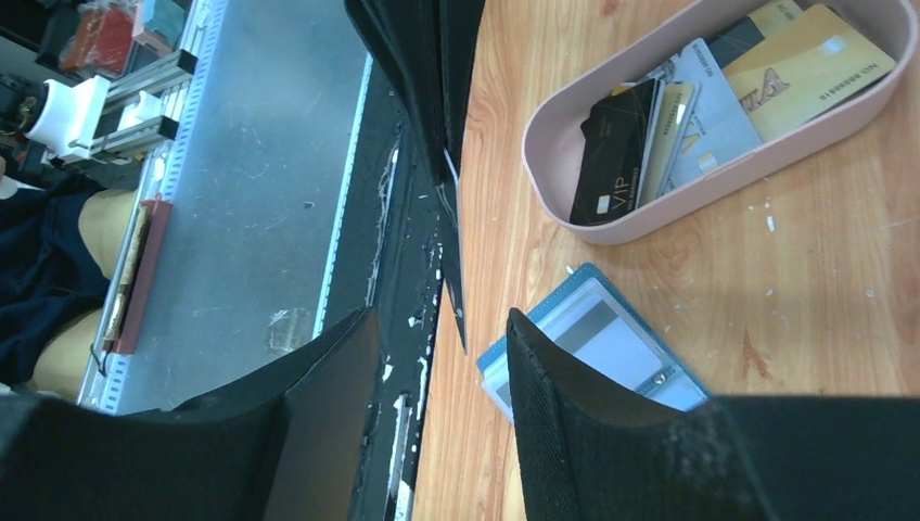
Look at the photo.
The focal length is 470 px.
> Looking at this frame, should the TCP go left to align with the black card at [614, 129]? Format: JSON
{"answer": false}
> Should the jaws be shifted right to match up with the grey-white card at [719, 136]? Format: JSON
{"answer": true}
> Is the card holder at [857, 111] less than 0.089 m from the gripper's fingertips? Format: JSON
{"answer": false}
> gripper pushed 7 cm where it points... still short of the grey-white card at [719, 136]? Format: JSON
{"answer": true}
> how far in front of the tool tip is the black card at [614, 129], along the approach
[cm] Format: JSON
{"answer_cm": 16.7}
